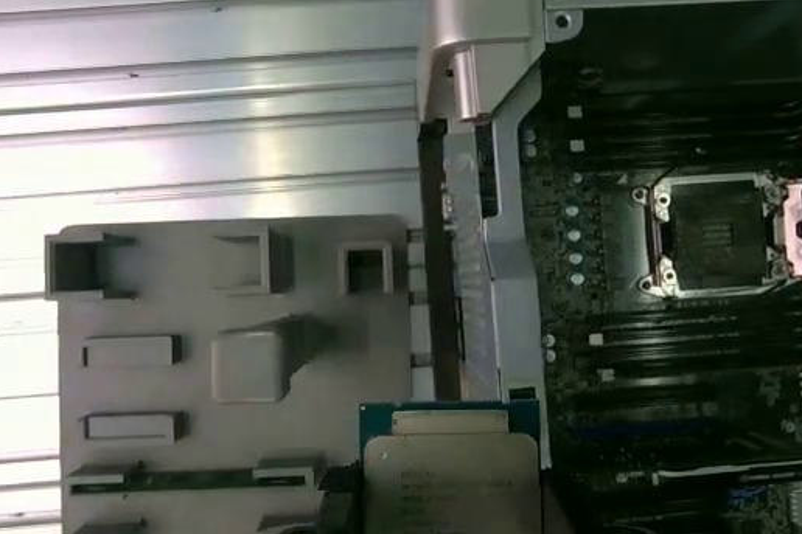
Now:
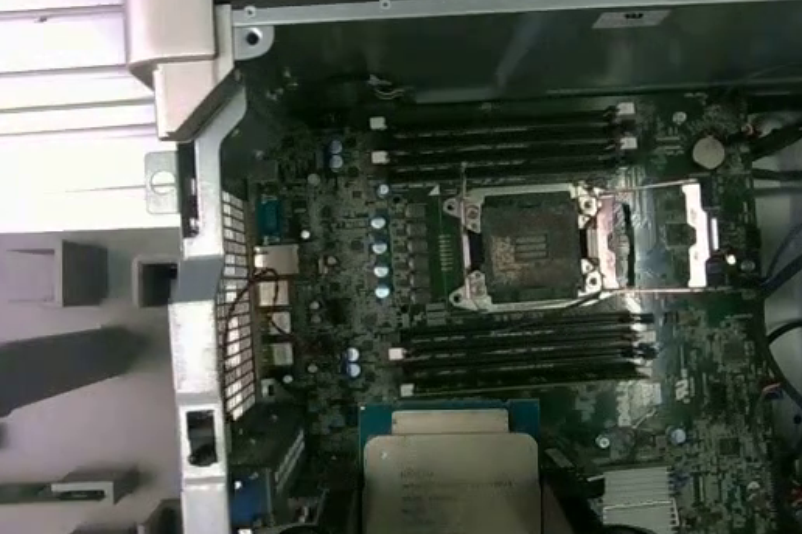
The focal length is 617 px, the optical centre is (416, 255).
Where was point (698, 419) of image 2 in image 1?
out of view
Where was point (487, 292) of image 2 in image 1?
[675, 279]
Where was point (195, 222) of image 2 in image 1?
[493, 203]
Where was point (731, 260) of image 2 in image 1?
out of view
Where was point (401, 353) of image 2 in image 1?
[601, 339]
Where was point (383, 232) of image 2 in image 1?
[574, 219]
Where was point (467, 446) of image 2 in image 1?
moved
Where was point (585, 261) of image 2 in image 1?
[770, 249]
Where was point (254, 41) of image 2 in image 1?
[564, 24]
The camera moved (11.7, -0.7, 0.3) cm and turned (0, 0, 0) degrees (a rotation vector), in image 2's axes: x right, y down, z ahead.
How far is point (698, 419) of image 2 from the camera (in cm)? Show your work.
In image 1: out of view, so can't triangulate
Estimated depth ~ 37.6 cm
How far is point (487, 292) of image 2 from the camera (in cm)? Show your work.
In image 1: (675, 279)
Lens distortion: small
Corrected for the turn = (675, 279) rotated by (0, 0, 0) degrees = (675, 279)
Parallax in x = 675 - 487 = 188 px
Pixels from centre = 675 - 416 = 259 px
Depth = (focal length * move right - pixels from centre * move ahead) / parallax = (617 * 11.7 - 259 * 0.3) / 188 = (7218.9 - 77.7) / 188 = 7141.2 / 188 = 38.0 cm
